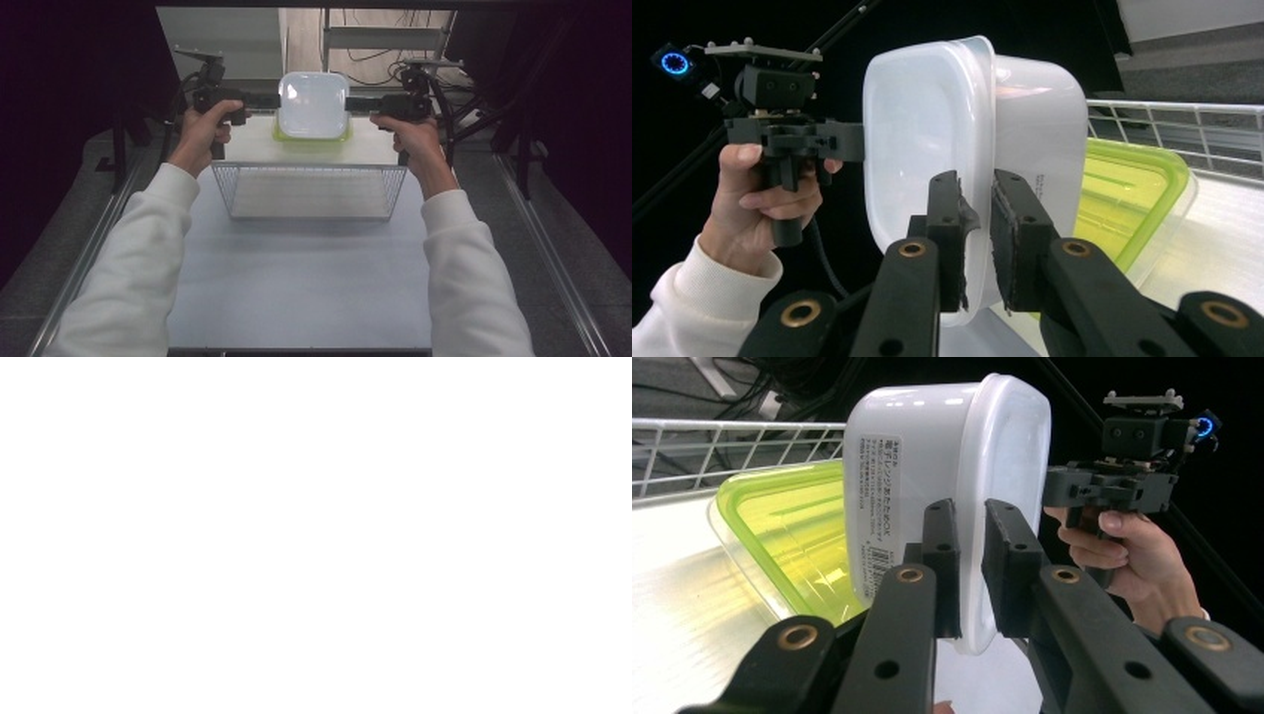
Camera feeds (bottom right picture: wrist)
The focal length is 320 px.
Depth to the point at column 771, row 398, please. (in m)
1.467 m
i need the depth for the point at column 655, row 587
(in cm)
15.1 cm
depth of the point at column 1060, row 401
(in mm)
1074 mm
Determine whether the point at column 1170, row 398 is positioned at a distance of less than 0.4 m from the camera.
yes
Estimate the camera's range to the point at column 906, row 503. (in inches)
5.7 in
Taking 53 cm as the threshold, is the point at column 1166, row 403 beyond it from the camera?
no
